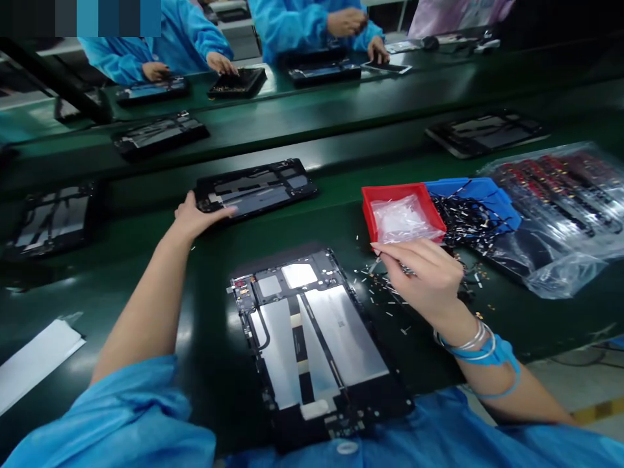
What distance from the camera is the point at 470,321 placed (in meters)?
0.207

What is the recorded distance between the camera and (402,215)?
0.343 meters

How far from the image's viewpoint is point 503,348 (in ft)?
0.656

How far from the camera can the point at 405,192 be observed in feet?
1.201

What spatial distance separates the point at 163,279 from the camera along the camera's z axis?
0.882 feet

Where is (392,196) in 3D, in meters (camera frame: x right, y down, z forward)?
(0.150, -0.093, 0.368)

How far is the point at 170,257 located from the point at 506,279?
0.506 meters

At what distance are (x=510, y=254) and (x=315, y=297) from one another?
0.306m

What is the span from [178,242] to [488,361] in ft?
1.368

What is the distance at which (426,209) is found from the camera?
0.314 metres

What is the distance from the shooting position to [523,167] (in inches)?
14.39

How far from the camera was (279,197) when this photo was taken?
16.33 inches

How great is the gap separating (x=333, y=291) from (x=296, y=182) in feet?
1.013

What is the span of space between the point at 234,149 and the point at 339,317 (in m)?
0.603

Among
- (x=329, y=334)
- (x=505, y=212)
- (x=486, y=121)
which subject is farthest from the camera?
(x=486, y=121)

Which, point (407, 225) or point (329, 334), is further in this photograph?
point (407, 225)

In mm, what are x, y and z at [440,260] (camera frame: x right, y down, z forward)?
(124, 34, 190)

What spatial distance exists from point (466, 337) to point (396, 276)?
0.373ft

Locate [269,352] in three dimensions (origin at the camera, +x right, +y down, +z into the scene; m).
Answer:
(-0.051, 0.194, 0.252)

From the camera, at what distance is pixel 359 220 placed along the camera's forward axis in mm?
387

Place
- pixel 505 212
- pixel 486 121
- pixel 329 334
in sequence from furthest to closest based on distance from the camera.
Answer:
pixel 486 121 > pixel 505 212 > pixel 329 334

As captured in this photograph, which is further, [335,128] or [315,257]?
[335,128]
